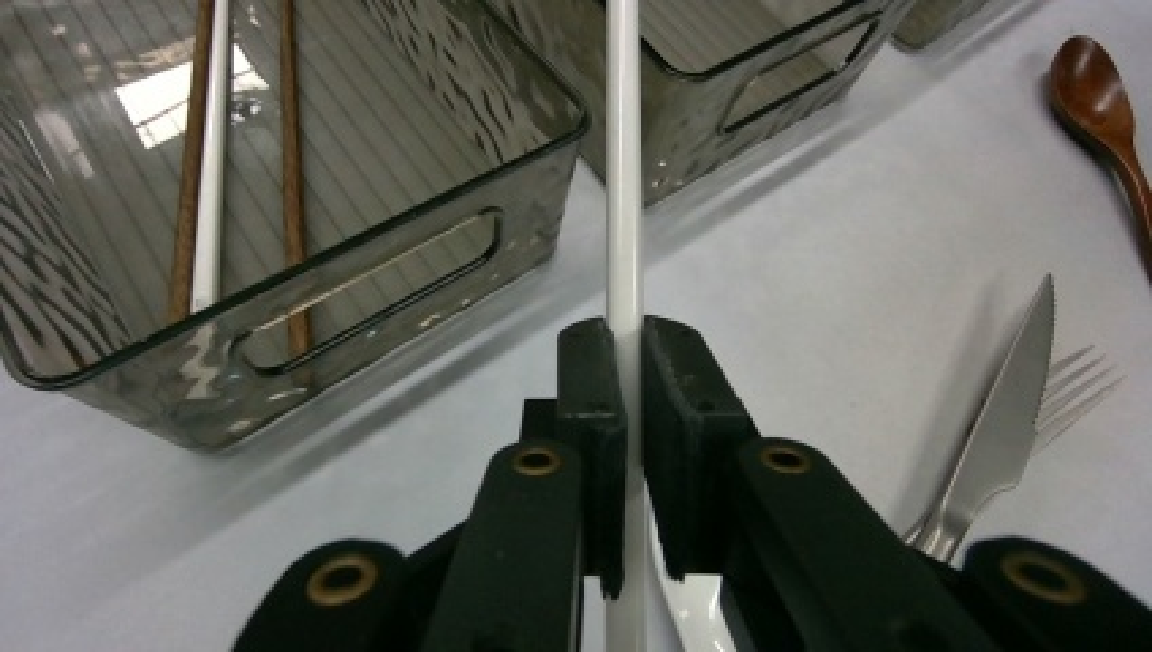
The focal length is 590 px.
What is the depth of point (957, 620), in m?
0.047
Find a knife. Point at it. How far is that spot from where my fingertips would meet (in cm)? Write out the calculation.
Where the fingertips would meet: at (625, 365), depth ≈ 11.4 cm
Knife: at (990, 465), depth ≈ 21.5 cm
Ahead = object depth - fingertip depth = 21.5 - 11.4 = 10.1 cm
Right of the fingertips ≈ 14.3 cm
Down from the fingertips ≈ 4.4 cm
Straight-line distance = √(ahead² + right² + down²) = √(10.1² + 14.3² + 4.4²) = 18.1 cm
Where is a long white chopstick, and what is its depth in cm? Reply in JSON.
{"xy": [626, 112], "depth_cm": 9.8}
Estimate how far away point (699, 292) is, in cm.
24.5
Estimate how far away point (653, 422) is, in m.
0.088
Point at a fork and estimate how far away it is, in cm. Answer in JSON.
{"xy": [1077, 387], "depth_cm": 25.0}
